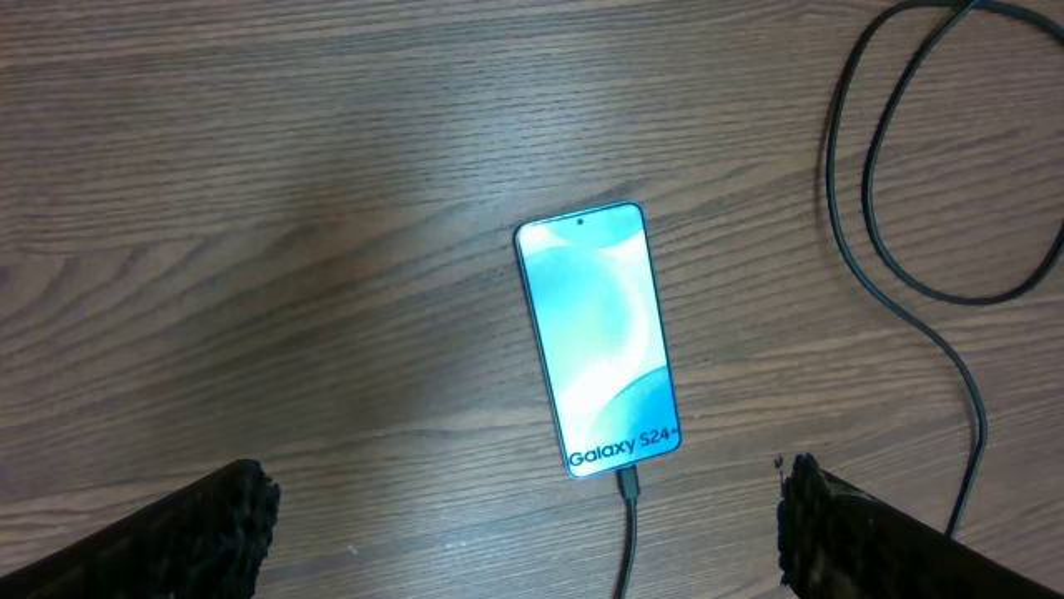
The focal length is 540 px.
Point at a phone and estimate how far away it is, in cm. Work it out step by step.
Position in the image: (582, 248)
Edges: (576, 214), (631, 462)
Size in the image = sqrt((631 - 576)^2 + (462 - 214)^2) = 254 px
Physical size ≈ 15.5 cm
Depth = focal length * physical size / size in the image = 540 * 15.5 / 254 = 33.0 cm
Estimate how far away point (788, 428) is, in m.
0.361
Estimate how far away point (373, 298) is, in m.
0.298
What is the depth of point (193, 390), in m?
0.289
